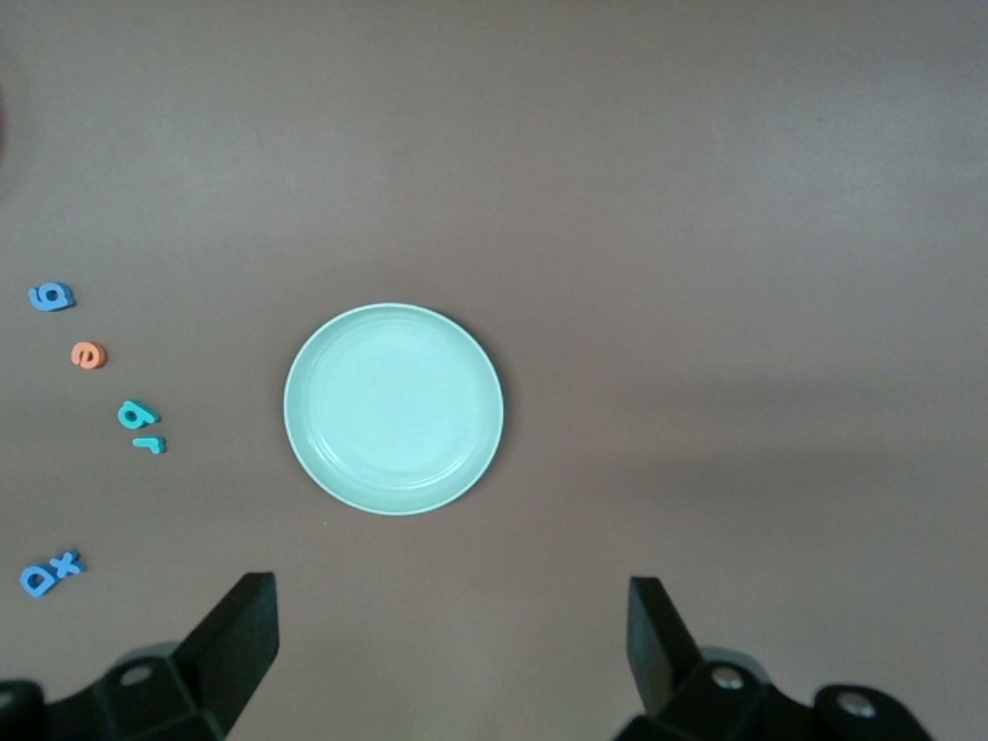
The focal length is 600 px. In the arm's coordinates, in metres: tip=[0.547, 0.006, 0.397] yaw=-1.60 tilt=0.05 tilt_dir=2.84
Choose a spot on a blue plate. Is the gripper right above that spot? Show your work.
Blue plate: at (392, 392)
Where the gripper would land: (487, 370)
Gap right in the image ≈ -0.089 m
Gap up in the image ≈ -0.024 m
Image right, in the arm's axes = (cos(yaw), sin(yaw)) = (cos(-1.60), sin(-1.60)) = (-0.029, -1.000)
Image up, in the arm's axes = (-sin(yaw), cos(yaw)) = (1.000, -0.029)
Move = gap right × image right + gap up × image up = -0.089 × (-0.029, -1.000) + (-0.024) × (1.000, -0.029) = (-0.021, 0.090) m
Goal = tip + move = (0.547, 0.006) + (-0.021, 0.090) = (0.526, 0.096) m
Distance to move = √((-0.021)² + 0.090²) = 0.092 m
Lined up (within 0.02 m)? 0.092 ≥ 0.02, so no
